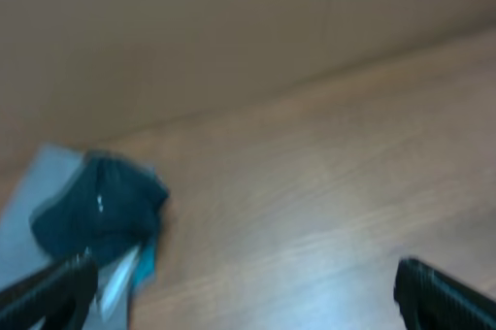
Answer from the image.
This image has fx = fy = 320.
- lateral correction for the black garment at [99, 217]: 22.4 cm left
- the black garment at [99, 217] camera depth: 47.1 cm
